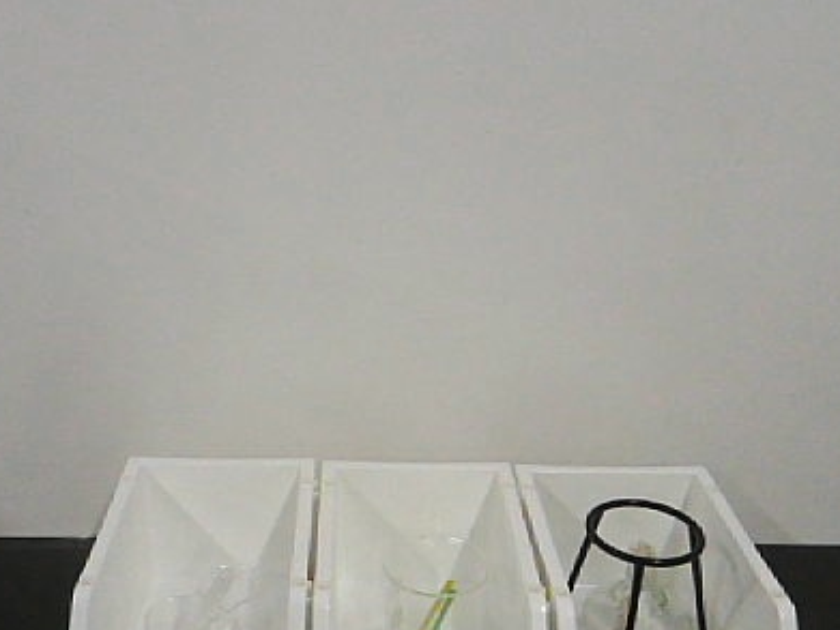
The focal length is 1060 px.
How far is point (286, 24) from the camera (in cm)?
78.2
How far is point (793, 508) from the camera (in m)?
0.948
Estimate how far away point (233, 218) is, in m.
0.842
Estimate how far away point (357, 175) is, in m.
0.829
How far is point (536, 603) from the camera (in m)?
0.702
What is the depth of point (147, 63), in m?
0.796
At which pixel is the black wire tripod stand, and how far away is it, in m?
(611, 506), 0.852 m
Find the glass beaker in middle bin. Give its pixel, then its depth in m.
(435, 585), 0.880 m
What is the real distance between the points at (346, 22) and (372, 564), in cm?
43.1
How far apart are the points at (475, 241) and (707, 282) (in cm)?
19.4
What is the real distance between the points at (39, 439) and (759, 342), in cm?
62.0
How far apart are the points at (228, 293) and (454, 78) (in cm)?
24.7
